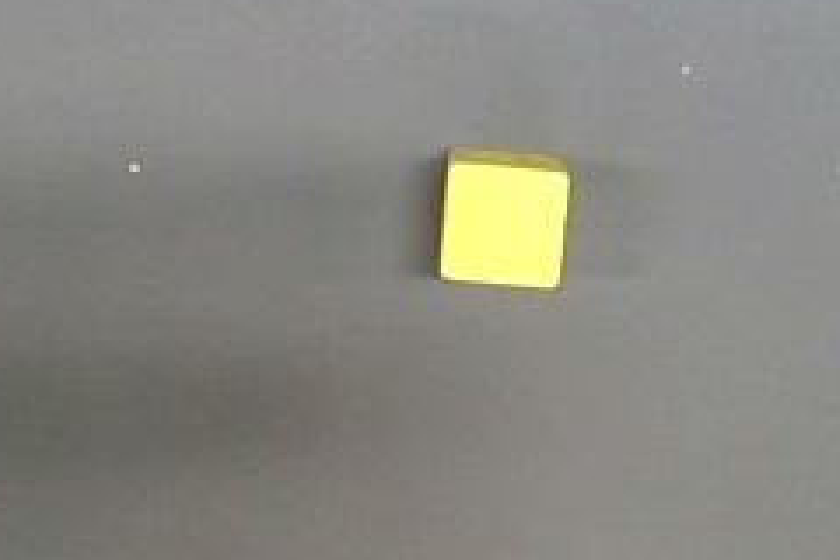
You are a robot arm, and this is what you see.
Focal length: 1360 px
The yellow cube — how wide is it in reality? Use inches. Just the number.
2
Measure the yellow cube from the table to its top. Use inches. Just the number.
2
